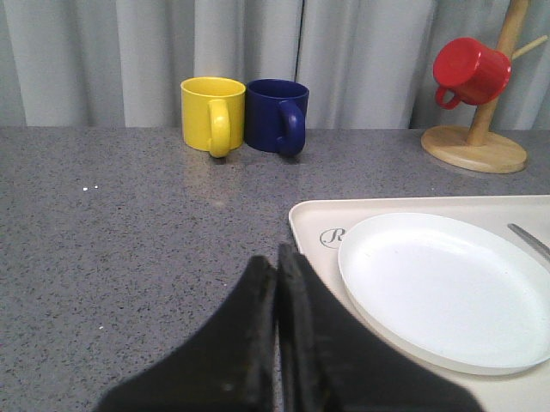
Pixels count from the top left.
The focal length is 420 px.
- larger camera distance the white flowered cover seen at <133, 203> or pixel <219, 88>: no white flowered cover in this image
- range pixel <63, 366> to pixel <375, 211>: 13 inches
- Euclidean pixel <64, 179>–pixel <198, 134>: 7 inches
